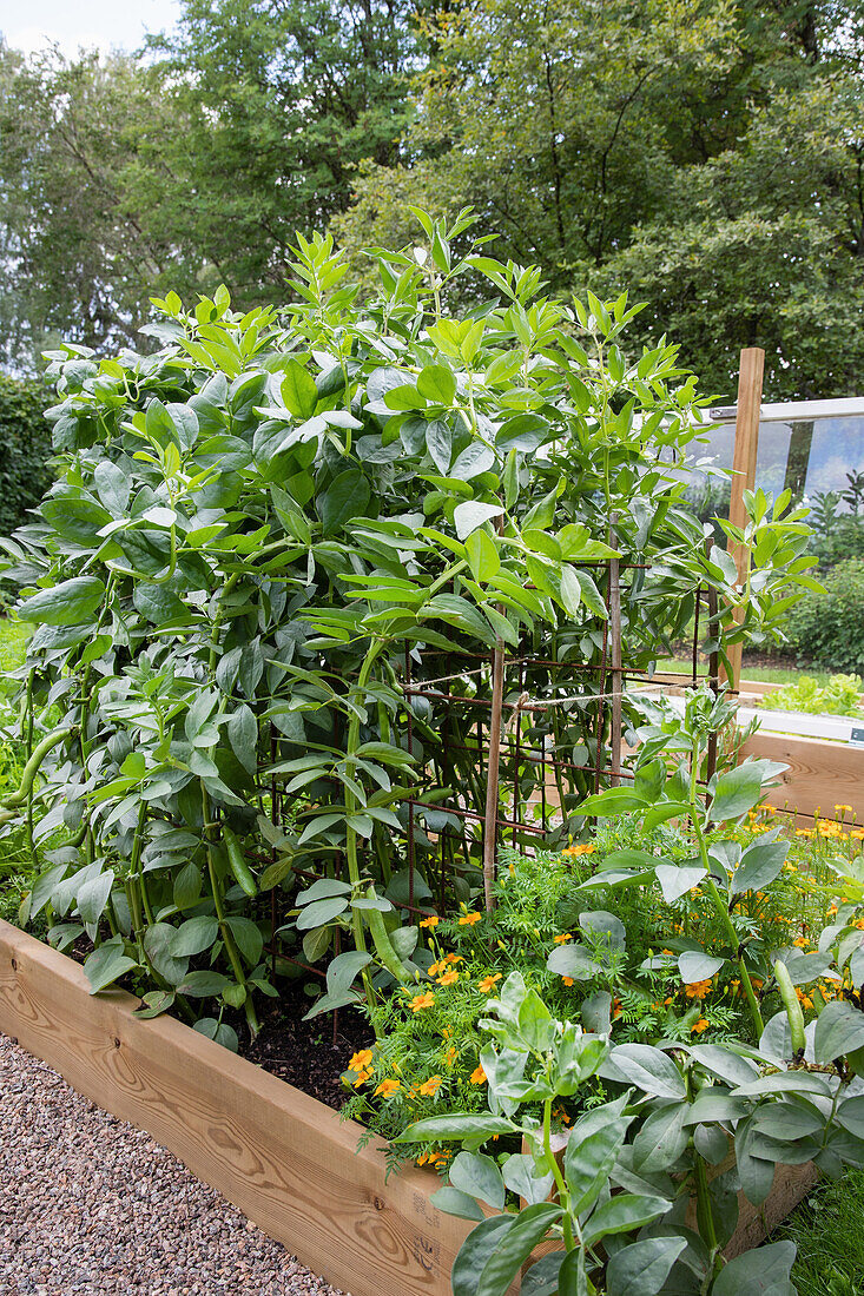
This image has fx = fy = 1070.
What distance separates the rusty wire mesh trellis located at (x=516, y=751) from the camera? Around 1.56 metres.
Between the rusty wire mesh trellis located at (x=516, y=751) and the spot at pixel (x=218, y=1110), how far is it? Around 0.63 metres.
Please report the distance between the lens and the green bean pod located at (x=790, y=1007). Around 1.08 metres.
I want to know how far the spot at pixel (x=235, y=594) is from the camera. Around 1.39 metres.
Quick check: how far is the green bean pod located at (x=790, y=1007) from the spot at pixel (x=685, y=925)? Around 0.18 metres.
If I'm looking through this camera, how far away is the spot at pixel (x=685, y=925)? Around 1.23 metres.
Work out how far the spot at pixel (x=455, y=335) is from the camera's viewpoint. Around 1.23 metres.
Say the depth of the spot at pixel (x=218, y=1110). Around 1.42 metres.
